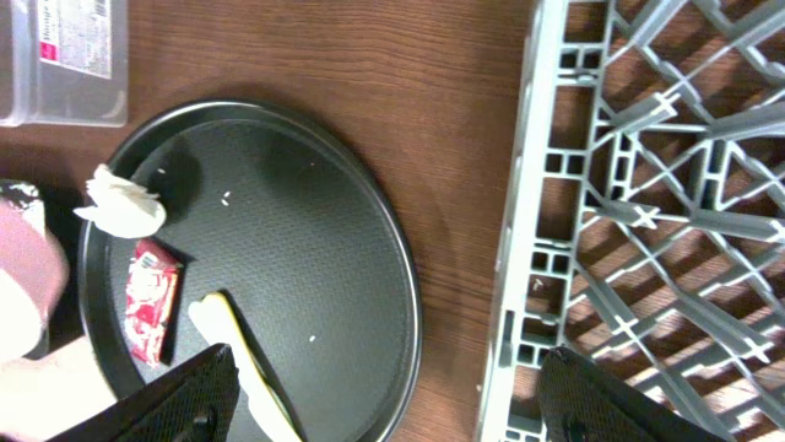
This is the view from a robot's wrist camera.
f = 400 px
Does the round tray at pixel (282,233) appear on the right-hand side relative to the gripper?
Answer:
no
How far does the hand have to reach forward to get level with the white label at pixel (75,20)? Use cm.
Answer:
29.7 cm
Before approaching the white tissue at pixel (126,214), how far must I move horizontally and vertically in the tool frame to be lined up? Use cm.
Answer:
23.7 cm left, 7.1 cm down
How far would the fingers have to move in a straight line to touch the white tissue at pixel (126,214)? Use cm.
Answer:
35.3 cm
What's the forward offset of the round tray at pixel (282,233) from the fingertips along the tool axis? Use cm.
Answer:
24.3 cm
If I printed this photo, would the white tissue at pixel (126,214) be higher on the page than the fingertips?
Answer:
yes
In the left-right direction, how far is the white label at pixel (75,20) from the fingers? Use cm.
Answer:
26.5 cm left
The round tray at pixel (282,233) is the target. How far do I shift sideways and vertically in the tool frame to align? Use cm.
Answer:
9.6 cm left, 8.6 cm down
